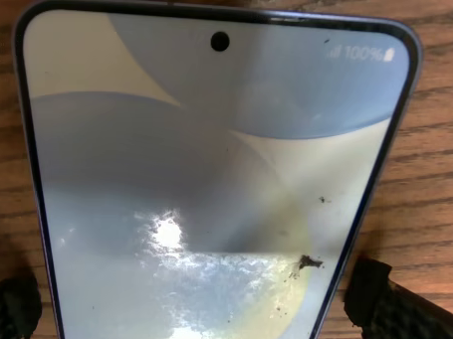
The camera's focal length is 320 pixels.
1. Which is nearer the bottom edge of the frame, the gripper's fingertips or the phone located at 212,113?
the gripper's fingertips
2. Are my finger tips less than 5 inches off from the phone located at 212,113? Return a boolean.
true
